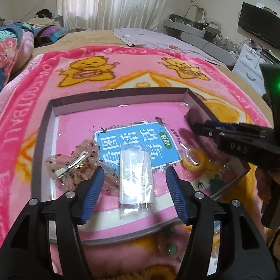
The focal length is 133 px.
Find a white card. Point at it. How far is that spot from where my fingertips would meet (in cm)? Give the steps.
Where the fingertips would meet: pixel (133, 171), depth ≈ 13.1 cm
White card: pixel (136, 176), depth ≈ 15.3 cm
Forward = object depth - fingertip depth = 15.3 - 13.1 = 2.2 cm
Right of the fingertips ≈ 0.3 cm
Down from the fingertips ≈ 1.2 cm
Straight-line distance = √(forward² + right² + down²) = √(2.2² + 0.3² + 1.2²) = 2.5 cm
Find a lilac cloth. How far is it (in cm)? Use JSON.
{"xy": [156, 41], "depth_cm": 74.2}
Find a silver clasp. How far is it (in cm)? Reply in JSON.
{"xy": [74, 166], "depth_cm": 13.8}
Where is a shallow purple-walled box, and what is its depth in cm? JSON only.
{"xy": [113, 95], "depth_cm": 24.5}
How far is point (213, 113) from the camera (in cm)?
23.0
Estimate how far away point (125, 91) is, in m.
0.25
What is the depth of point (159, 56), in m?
0.52
